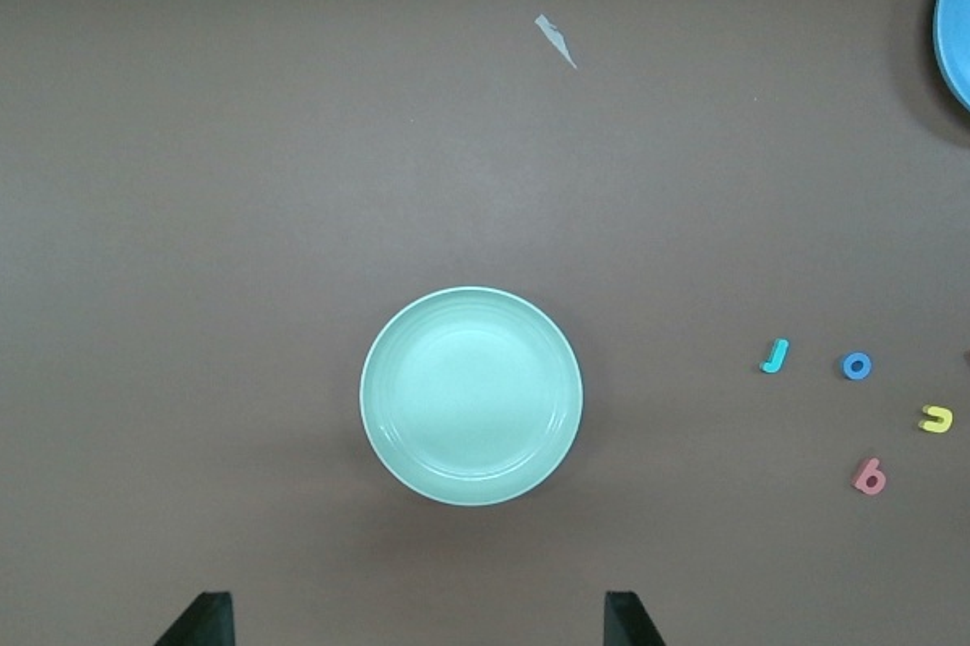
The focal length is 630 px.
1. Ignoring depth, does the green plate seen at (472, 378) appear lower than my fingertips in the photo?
no
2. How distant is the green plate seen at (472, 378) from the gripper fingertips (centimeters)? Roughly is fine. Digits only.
42
